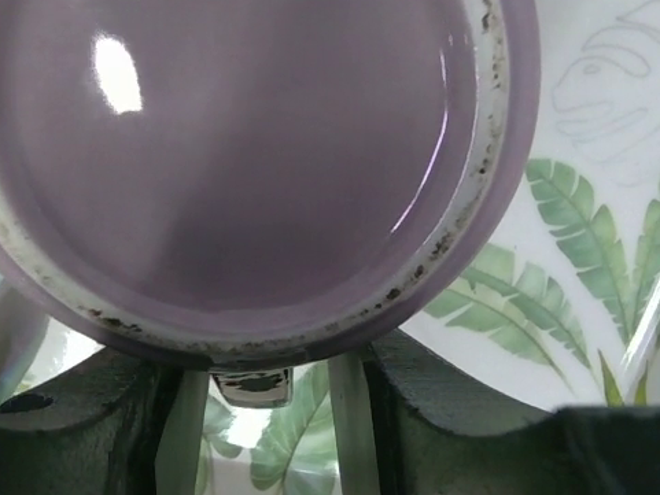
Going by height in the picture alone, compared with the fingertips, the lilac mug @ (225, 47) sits higher.
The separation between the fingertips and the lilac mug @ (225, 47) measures 0.086m.
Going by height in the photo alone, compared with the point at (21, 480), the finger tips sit higher.
